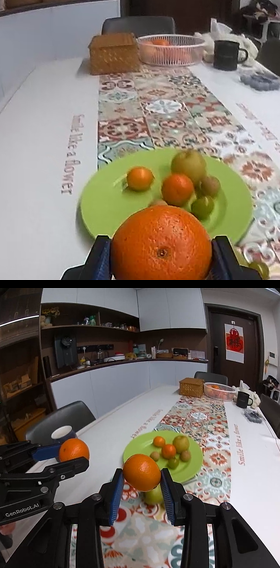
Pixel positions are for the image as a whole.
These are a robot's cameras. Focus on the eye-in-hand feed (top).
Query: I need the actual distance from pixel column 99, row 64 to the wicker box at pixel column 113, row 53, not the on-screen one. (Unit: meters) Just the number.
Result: 0.055
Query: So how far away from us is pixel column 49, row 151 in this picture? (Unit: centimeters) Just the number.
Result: 51.3
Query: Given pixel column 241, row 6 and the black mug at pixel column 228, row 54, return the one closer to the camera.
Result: black mug at pixel column 228, row 54
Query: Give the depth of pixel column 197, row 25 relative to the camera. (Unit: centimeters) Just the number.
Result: 233.8
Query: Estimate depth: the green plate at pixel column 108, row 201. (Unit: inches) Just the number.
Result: 14.6
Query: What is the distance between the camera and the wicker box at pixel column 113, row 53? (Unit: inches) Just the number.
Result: 34.7
